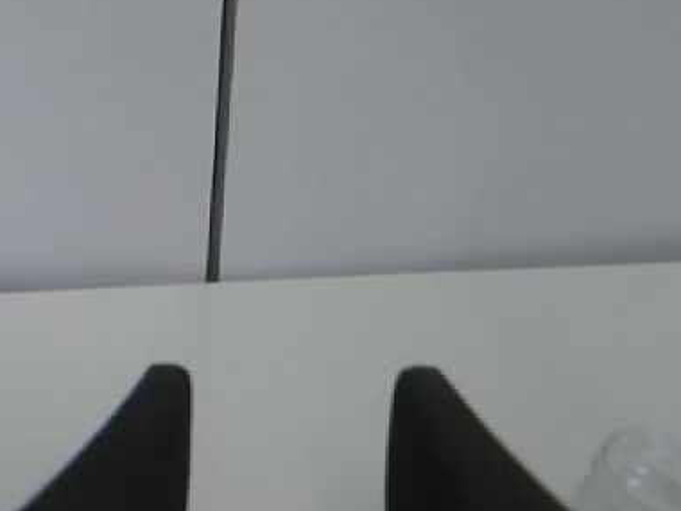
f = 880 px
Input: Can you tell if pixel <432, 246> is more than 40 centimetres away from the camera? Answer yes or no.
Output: yes
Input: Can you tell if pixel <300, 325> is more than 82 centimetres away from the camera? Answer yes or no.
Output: no
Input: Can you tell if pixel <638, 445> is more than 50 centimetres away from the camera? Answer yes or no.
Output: no
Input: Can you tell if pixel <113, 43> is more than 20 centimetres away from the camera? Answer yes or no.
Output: yes
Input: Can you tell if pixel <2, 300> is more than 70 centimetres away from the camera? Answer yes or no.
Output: no
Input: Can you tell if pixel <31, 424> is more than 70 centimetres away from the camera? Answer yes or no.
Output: no
